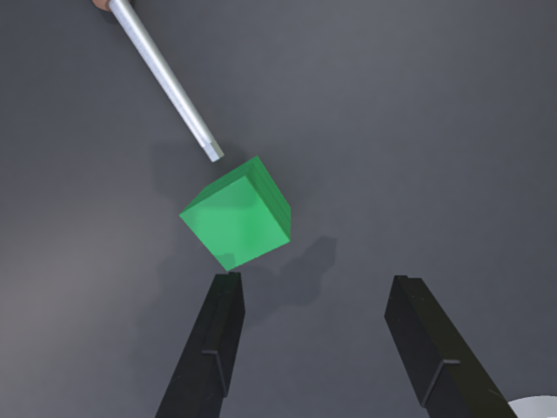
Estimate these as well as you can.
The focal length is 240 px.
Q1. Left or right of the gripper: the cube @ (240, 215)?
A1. Left, that's it.

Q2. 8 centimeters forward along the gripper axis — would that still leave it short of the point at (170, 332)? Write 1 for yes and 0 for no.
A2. 0

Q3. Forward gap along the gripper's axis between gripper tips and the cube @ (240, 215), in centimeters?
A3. 2.5 centimeters.

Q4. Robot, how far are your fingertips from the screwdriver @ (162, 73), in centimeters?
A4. Around 12.9 centimeters, I'd say.

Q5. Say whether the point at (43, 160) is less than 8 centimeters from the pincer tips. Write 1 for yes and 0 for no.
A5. 0

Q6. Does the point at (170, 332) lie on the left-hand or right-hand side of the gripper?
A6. Left!

